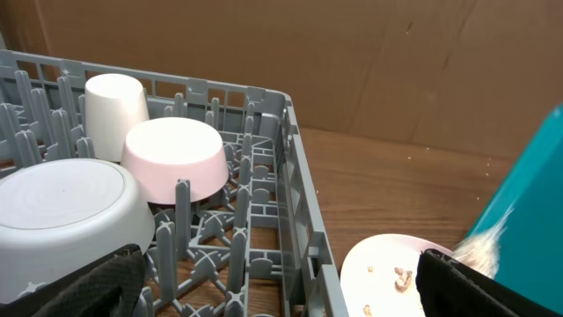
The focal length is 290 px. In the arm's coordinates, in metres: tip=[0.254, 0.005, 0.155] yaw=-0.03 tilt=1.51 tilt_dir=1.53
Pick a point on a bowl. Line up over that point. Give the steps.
Bowl: pixel (75, 212)
Going straight down, the gripper lands: below the picture
Offset right in the picture ≈ -0.132 m
Offset up in the picture ≈ 0.086 m
Picture right, in the arm's axes = (cos(yaw), sin(yaw)) = (cos(-0.03), sin(-0.03)) = (1.000, -0.030)
Picture up, in the arm's axes = (-sin(yaw), cos(yaw)) = (0.030, 1.000)
Move = offset right × picture right + offset up × picture up = -0.132 × (1.000, -0.030) + 0.086 × (0.030, 1.000) = (-0.129, 0.090) m
New position = tip + move = (0.254, 0.005) + (-0.129, 0.090) = (0.125, 0.095) m
Length of the move = √((-0.129)² + 0.090²) = 0.157 m
Lined up before moving (within 0.02 m)? 0.157 ≥ 0.02, so no
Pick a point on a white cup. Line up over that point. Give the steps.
White cup: pixel (116, 101)
Going straight down, the gripper lands: below the picture
Offset right in the picture ≈ -0.171 m
Offset up in the picture ≈ 0.227 m
Picture right, in the arm's axes = (cos(yaw), sin(yaw)) = (cos(-0.03), sin(-0.03)) = (1.000, -0.030)
Picture up, in the arm's axes = (-sin(yaw), cos(yaw)) = (0.030, 1.000)
Move = offset right × picture right + offset up × picture up = -0.171 × (1.000, -0.030) + 0.227 × (0.030, 1.000) = (-0.164, 0.232) m
New position = tip + move = (0.254, 0.005) + (-0.164, 0.232) = (0.090, 0.237) m
Length of the move = √((-0.164)² + 0.232²) = 0.284 m
Lined up before moving (within 0.02 m)? 0.284 ≥ 0.02, so no
